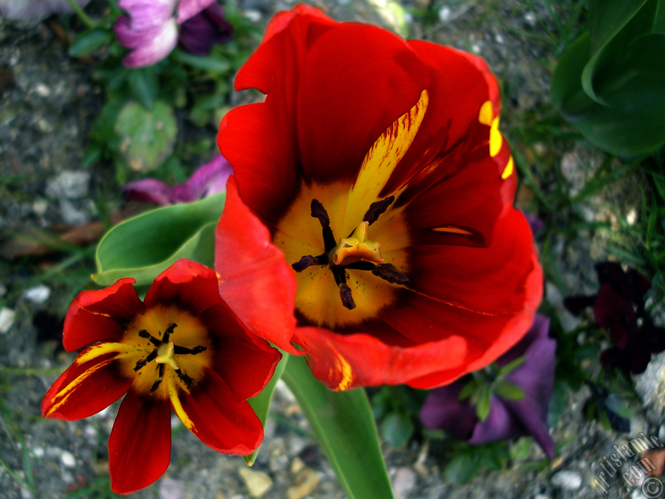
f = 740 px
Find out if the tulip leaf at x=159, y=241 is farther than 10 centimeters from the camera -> Yes
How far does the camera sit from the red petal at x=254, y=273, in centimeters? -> 15 centimeters
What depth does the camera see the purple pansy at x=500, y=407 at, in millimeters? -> 246 millimeters
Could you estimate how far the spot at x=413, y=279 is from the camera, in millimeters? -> 205 millimeters
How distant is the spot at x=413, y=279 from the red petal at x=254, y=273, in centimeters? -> 7 centimeters
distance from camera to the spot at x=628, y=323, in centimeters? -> 23 centimeters
